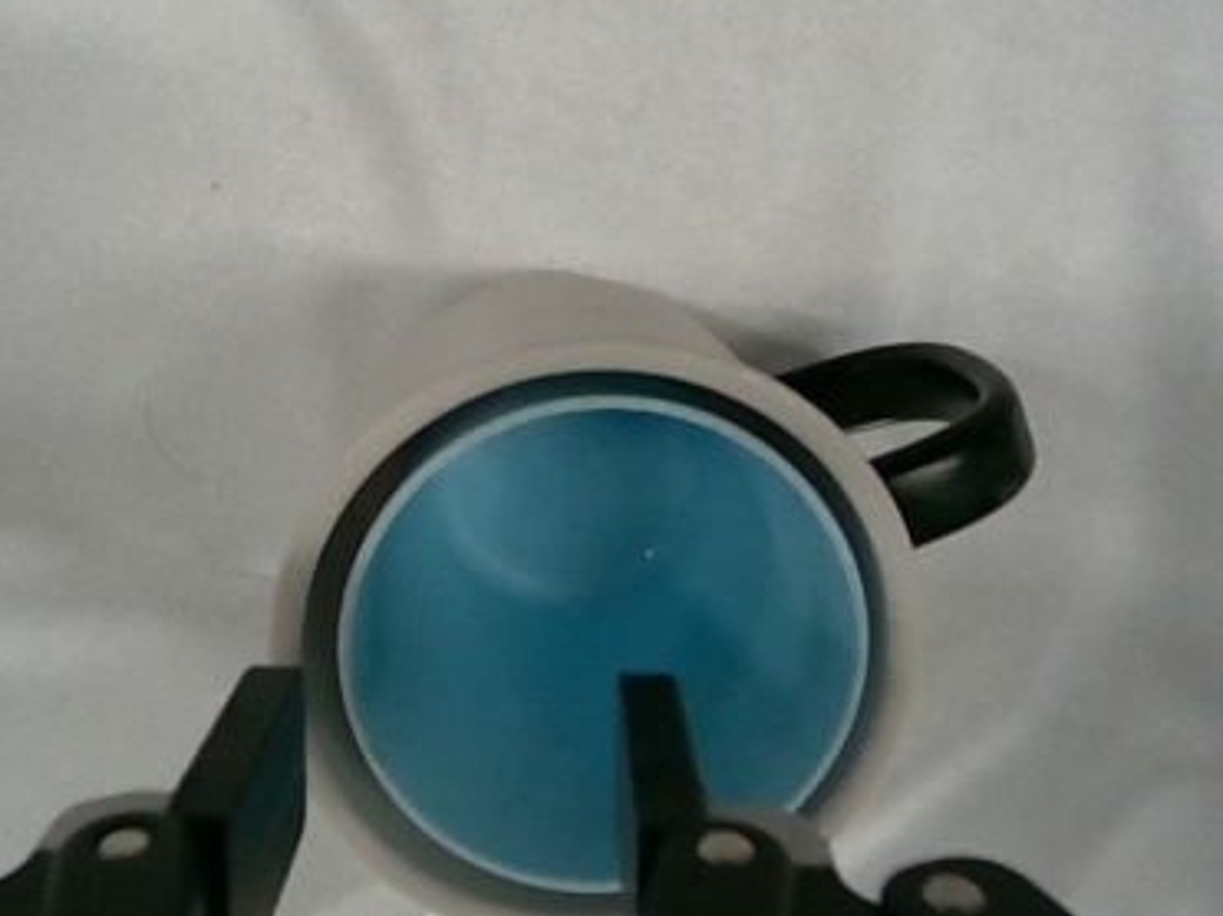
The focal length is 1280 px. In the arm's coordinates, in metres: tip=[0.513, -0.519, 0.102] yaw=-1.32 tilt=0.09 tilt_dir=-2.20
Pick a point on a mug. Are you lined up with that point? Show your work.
Mug: pixel (581, 502)
Spot straight below the gripper: (460, 557)
Error right in the image ≈ 0.023 m
Error up in the image ≈ 0.006 m
Image right, in the arm's axes = (cos(yaw), sin(yaw)) = (cos(-1.32), sin(-1.32)) = (0.248, -0.969)
Image up, in the arm's axes = (-sin(yaw), cos(yaw)) = (0.969, 0.248)
Move = error right × image right + error up × image up = 0.023 × (0.248, -0.969) + 0.006 × (0.969, 0.248) = (0.012, -0.021) m
Goal = tip + move = (0.513, -0.519) + (0.012, -0.021) = (0.525, -0.540) m
Distance to move = √(0.012² + (-0.021)²) = 0.024 m
Lined up (within 0.02 m)? 0.024 ≥ 0.02, so no
